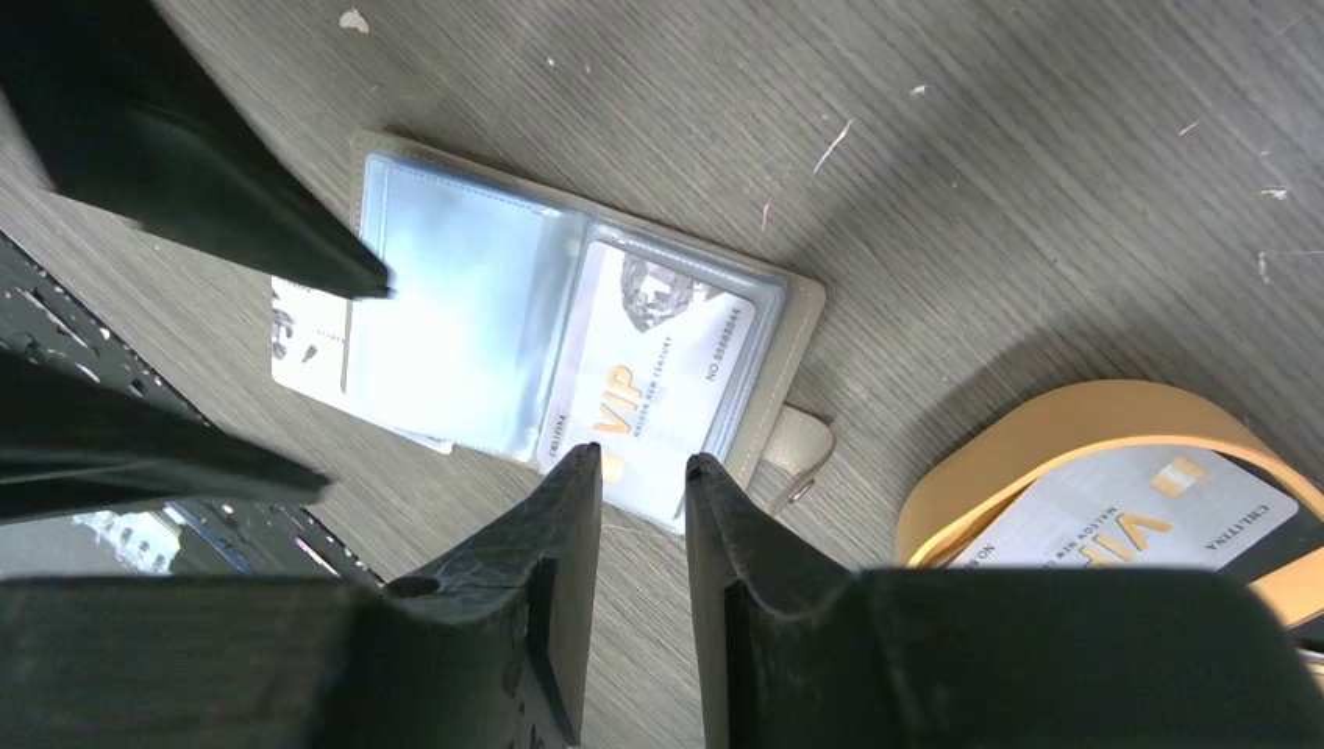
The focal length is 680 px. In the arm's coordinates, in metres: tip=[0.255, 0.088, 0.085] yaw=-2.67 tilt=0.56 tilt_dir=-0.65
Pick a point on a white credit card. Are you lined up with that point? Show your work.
White credit card: at (659, 326)
Where the gripper would land: (700, 367)
Offset right in the image ≈ -0.013 m
Offset up in the image ≈ 0.012 m
Image right, in the arm's axes = (cos(yaw), sin(yaw)) = (cos(-2.67), sin(-2.67)) = (-0.891, -0.454)
Image up, in the arm's axes = (-sin(yaw), cos(yaw)) = (0.454, -0.891)
Move = offset right × image right + offset up × image up = -0.013 × (-0.891, -0.454) + 0.012 × (0.454, -0.891) = (0.017, -0.005) m
Target = tip + move = (0.255, 0.088) + (0.017, -0.005) = (0.272, 0.083) m
Length of the move = √(0.017² + (-0.005)²) = 0.018 m
Lined up (within 0.02 m)? 0.018 < 0.02, so yes
